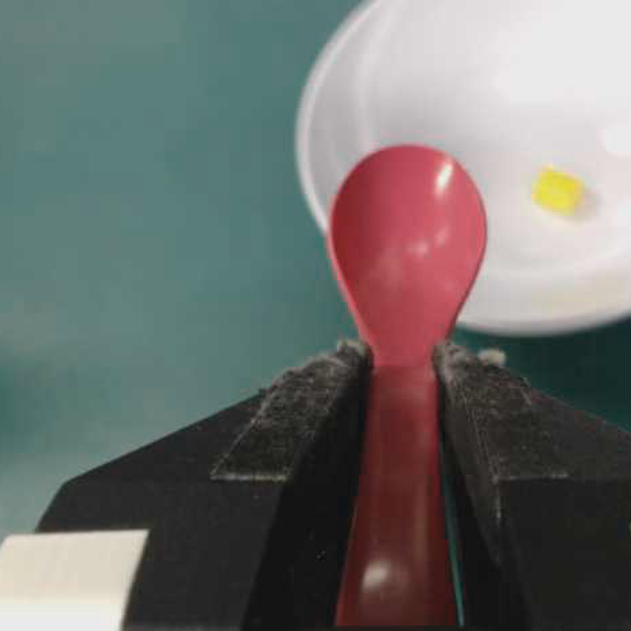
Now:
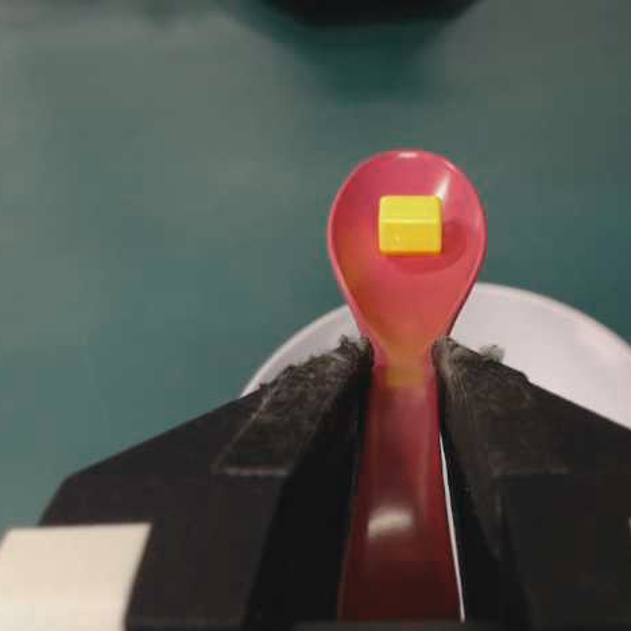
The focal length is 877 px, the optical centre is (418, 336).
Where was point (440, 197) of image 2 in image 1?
moved
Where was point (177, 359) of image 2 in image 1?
[263, 51]
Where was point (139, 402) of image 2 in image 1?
[231, 94]
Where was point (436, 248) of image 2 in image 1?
moved
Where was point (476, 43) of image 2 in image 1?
out of view
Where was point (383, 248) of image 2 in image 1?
moved
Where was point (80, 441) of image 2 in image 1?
[180, 132]
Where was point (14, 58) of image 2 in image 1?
out of view
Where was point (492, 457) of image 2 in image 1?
on the gripper
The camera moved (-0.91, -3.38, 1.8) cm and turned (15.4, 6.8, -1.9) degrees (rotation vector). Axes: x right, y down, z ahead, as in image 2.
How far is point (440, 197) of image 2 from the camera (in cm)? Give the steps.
Same point in image 1: it moved, so can't triangulate
Estimated depth ≈ 20.8 cm
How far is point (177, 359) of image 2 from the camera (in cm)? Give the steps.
Same point in image 1: (263, 51)
Lens distortion: small
Corrected for the turn = (263, 51) rotated by (-15.4, -6.8, 1.9) degrees = (168, 286)
Parallax in y = 286 − 359 = -73 px
Pixels from centre = 286 − 336 = -50 px
Depth = (focal length × move down − pixels from centre × move ahead) / parallax = (877 × (-3.38) − (-50) × 1.8) / (-73) = (-2964.26 − (-90)) / (-73) = -2874.26 / (-73) = 39.4 cm
